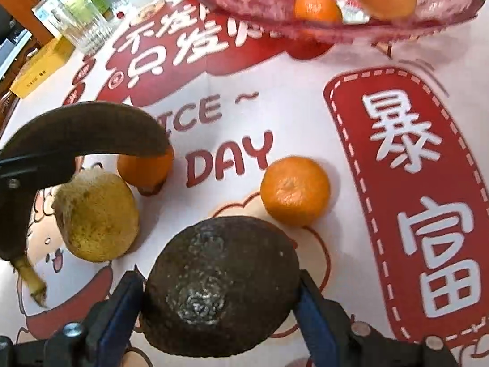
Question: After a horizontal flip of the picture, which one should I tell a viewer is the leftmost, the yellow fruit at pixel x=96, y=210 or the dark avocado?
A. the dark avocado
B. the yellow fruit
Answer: A.

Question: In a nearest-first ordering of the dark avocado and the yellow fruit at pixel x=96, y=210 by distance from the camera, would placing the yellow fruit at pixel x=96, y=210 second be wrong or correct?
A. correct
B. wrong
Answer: A.

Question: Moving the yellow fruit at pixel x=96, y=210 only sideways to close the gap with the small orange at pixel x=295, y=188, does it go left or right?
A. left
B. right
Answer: B.

